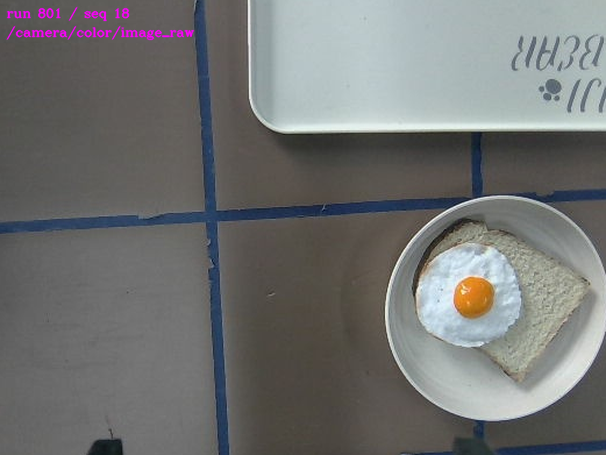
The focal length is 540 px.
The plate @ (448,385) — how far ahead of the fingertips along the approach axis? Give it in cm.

32.3

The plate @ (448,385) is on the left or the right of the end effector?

right

